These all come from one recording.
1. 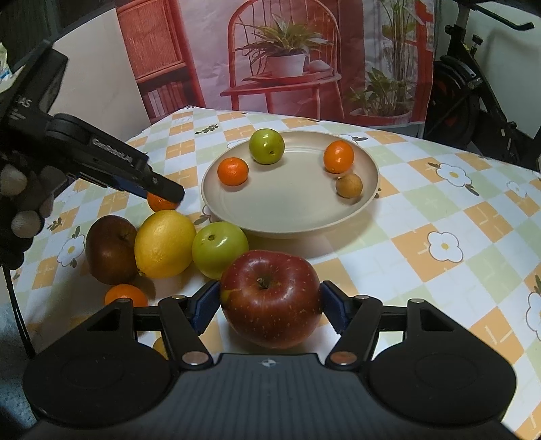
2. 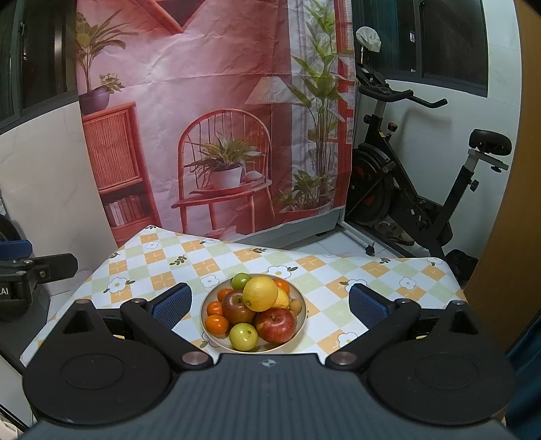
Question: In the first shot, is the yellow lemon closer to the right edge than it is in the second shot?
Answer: No.

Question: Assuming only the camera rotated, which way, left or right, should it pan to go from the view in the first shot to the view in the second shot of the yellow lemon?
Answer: Left.

